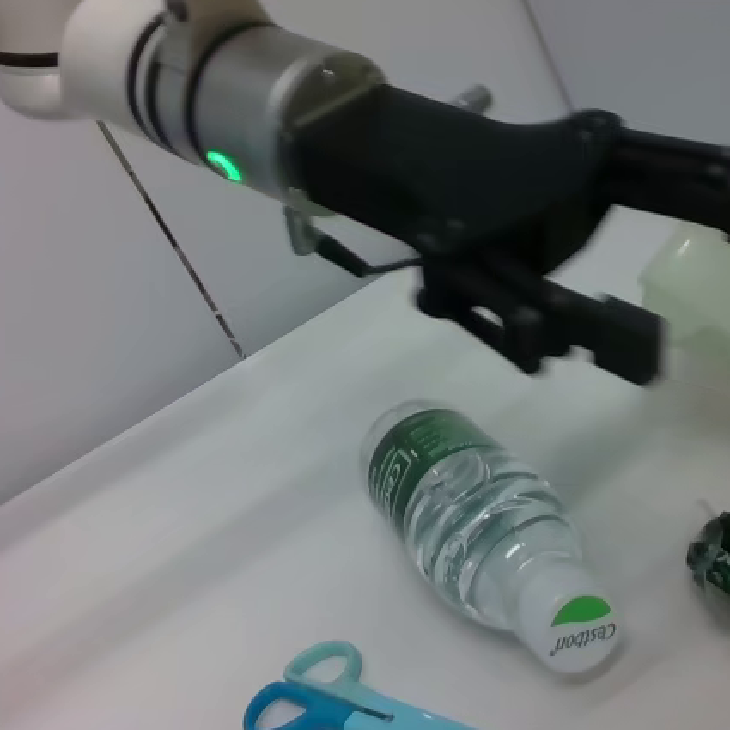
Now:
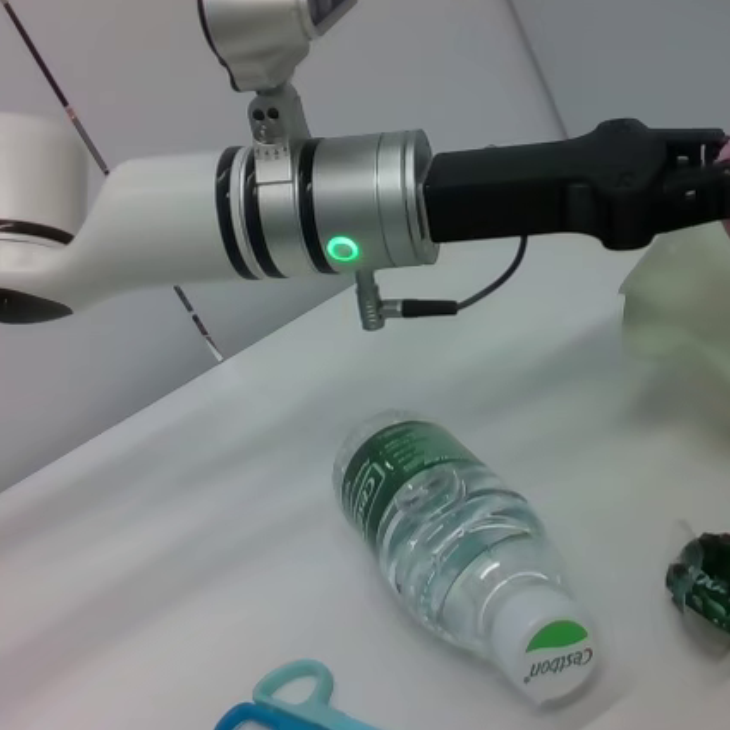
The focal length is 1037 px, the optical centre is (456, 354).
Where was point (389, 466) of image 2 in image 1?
[413, 453]
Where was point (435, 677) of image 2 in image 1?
[462, 655]
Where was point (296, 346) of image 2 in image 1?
[318, 341]
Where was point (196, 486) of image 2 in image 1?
[223, 478]
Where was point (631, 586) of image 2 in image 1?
[652, 566]
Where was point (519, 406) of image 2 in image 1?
[539, 395]
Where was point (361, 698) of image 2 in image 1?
[390, 676]
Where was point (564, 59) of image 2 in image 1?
[579, 56]
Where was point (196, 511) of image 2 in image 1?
[224, 501]
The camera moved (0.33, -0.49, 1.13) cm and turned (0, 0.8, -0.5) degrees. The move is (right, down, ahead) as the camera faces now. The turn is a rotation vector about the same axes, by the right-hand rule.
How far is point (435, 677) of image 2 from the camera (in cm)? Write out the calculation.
In image 1: (462, 655)
Lens distortion: small
With the camera's turn undone = (462, 655) rotated by (0, -0.8, 0.5) degrees = (445, 655)
Shift in y = 655 - 677 = -22 px
Pixels from centre = 655 - 354 = 301 px
Depth = (focal length * move down - pixels from centre * move ahead) / shift = (1037 * (-0.49) - 301 * 1.13) / (-22) = (-508.13 - 340.13) / (-22) = -848.26 / (-22) = 38.6 cm
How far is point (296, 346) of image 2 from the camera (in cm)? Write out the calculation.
In image 1: (318, 341)
Lens distortion: small
With the camera's turn undone = (318, 341) rotated by (0, -0.8, 0.5) degrees = (303, 340)
Shift in x = 303 - 296 = 7 px, too small to triangulate
Estimated depth ≈ 78.1 cm
